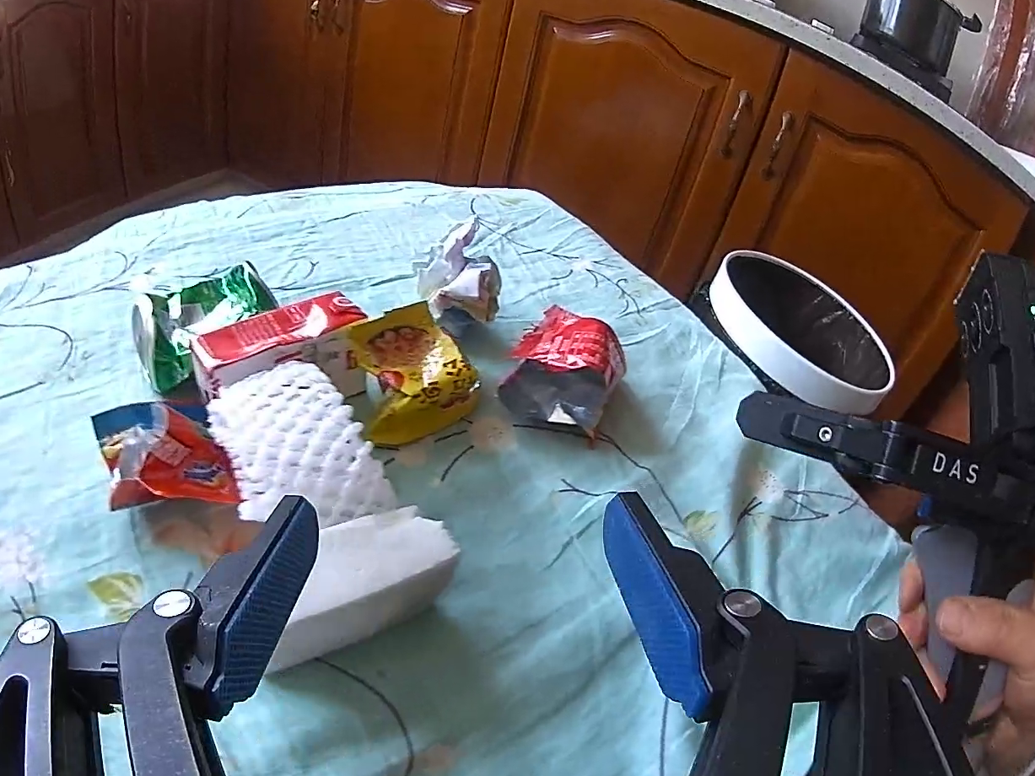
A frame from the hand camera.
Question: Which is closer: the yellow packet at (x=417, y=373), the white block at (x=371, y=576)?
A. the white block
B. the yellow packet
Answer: A

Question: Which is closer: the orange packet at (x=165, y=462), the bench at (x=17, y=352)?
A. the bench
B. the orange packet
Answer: B

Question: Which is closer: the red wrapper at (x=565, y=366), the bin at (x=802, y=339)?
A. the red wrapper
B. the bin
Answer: A

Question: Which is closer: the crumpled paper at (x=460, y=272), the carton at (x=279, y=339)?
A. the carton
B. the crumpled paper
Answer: A

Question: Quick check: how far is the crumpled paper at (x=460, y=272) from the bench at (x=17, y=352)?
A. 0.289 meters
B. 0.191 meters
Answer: A

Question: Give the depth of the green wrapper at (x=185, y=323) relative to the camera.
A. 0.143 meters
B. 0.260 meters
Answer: B

